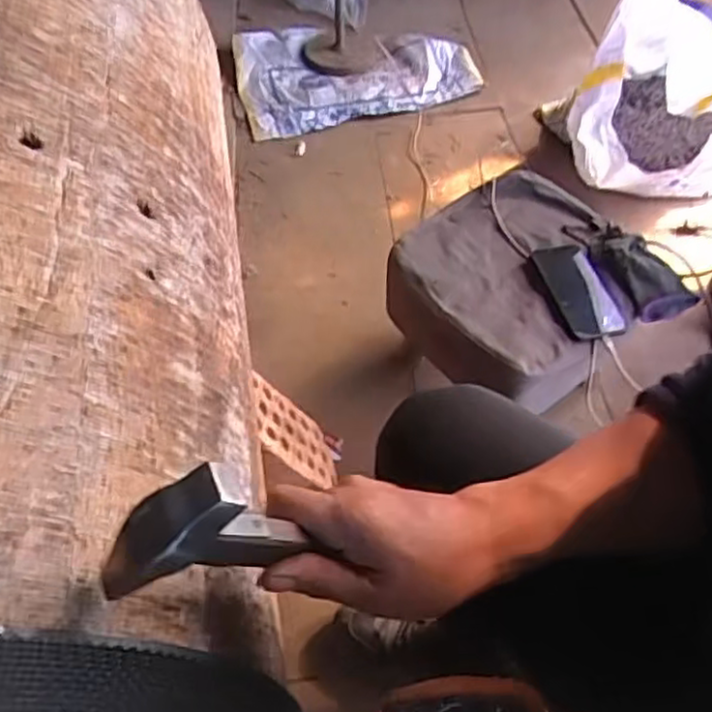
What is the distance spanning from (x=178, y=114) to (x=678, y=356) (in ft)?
2.974

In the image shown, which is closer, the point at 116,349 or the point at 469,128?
the point at 116,349

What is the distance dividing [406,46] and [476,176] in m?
0.434

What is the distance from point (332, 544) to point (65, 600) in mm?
133

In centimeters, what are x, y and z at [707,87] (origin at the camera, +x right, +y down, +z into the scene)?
(72.3, -55.2, 146.1)

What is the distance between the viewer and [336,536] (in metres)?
0.379

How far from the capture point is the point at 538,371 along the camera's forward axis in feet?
2.813

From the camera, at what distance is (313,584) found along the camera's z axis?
1.228 feet

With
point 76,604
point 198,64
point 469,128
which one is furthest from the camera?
point 469,128

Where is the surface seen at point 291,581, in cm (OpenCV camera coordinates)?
(-3.4, 11.8, 37.1)

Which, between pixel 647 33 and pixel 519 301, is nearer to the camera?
pixel 519 301

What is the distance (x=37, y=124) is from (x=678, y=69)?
1.348m

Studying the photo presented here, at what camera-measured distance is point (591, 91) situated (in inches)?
51.15

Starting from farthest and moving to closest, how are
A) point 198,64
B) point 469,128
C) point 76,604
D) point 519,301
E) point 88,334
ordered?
point 469,128 → point 519,301 → point 198,64 → point 88,334 → point 76,604

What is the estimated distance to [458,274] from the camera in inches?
37.58

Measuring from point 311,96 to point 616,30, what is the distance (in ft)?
2.028

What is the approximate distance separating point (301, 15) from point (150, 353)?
148.6 centimetres

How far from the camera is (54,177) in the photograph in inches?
18.05

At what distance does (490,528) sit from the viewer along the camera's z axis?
1.297 ft

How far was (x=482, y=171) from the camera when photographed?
4.617 feet

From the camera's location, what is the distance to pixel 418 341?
106.7 cm

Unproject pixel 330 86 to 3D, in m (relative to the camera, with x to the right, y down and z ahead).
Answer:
(-0.056, -0.588, 1.549)
